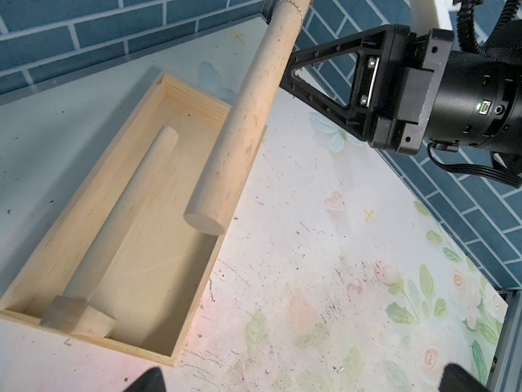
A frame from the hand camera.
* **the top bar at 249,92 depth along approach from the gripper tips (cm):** 9.0
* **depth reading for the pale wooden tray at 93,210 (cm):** 30.6
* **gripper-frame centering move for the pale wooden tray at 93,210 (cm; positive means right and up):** -22.8, -5.0
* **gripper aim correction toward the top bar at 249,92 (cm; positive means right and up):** -2.7, 7.3
